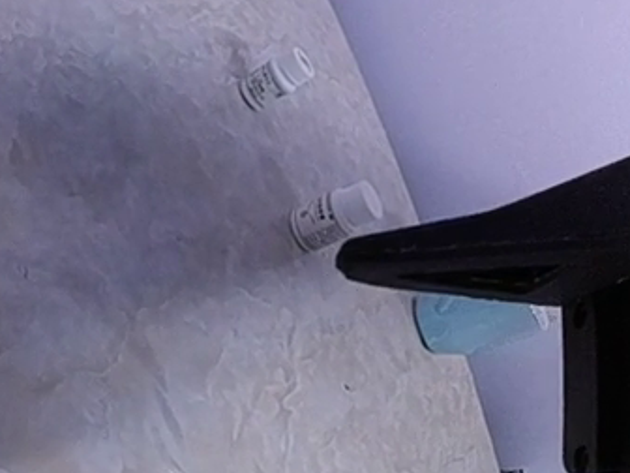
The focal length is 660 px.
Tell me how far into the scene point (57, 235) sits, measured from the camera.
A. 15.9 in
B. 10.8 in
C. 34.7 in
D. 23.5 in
B.
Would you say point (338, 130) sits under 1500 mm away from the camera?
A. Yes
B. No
A.
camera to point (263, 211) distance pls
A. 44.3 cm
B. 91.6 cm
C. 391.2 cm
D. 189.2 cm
A.
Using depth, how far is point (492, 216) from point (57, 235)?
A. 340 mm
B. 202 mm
B.
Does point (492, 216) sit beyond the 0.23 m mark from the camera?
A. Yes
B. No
B.
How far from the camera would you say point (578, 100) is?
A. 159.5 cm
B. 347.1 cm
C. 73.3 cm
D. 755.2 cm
C.
